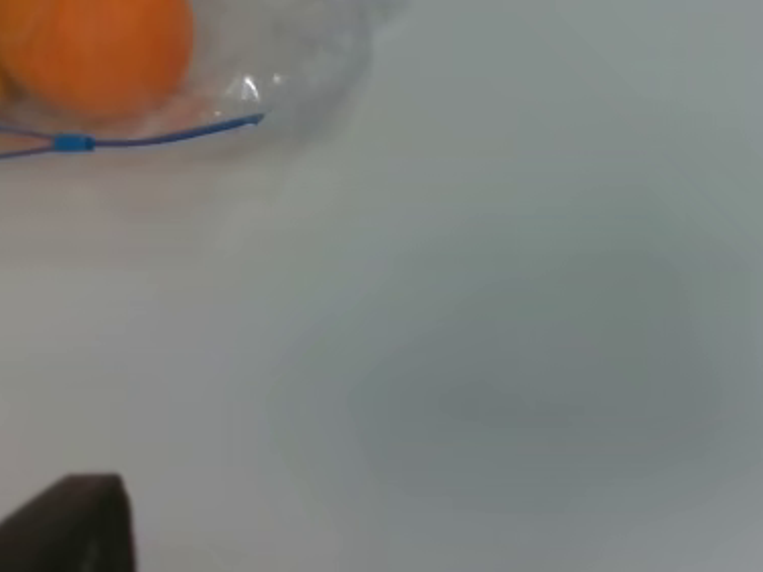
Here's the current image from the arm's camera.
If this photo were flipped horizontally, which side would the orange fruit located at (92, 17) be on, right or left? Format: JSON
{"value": "right"}
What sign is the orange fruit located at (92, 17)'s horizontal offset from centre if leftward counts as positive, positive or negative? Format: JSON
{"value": "positive"}
